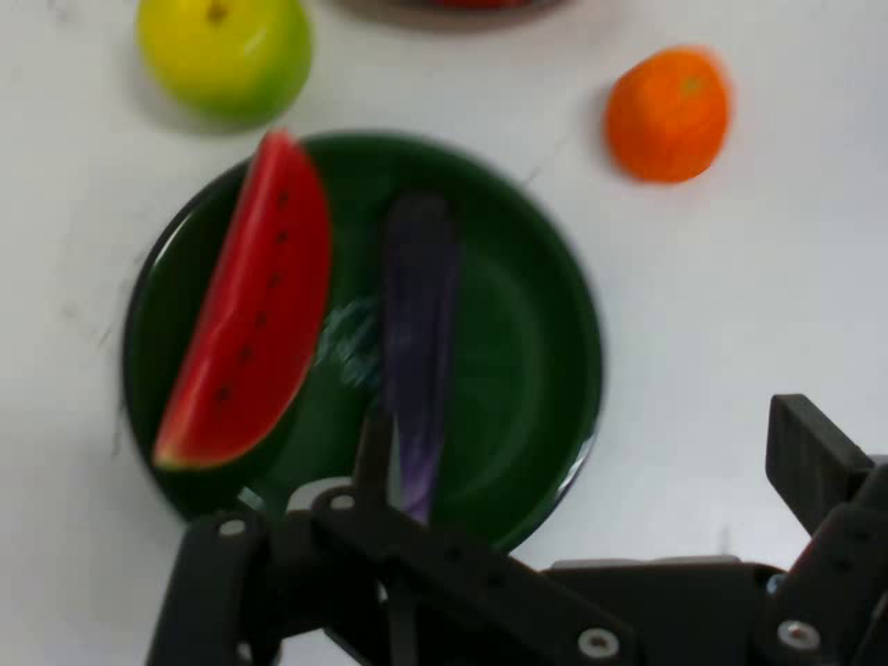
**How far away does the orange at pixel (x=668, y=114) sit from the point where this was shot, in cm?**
39.2 cm.

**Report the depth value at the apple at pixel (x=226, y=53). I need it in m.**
0.373 m.

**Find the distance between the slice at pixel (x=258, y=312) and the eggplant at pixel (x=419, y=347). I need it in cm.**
7.5 cm.

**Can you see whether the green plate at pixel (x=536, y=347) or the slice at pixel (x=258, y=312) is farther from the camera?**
The green plate.

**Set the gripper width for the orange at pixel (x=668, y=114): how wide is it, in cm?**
6.1 cm.

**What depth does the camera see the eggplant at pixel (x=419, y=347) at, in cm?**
37.9 cm.

